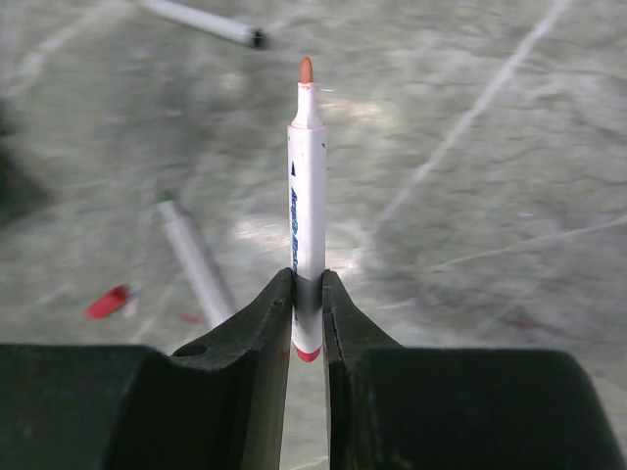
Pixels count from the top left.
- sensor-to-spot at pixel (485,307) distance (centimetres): 19.0
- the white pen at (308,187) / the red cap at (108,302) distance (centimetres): 20.4
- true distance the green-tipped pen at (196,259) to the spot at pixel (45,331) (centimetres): 16.6
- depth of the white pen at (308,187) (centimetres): 12.7
